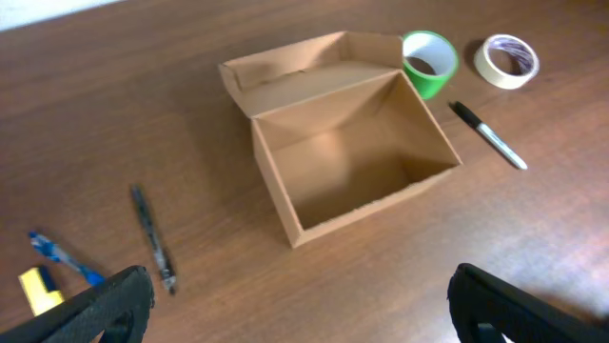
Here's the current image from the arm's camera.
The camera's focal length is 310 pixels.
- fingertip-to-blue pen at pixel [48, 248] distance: 0.391 m
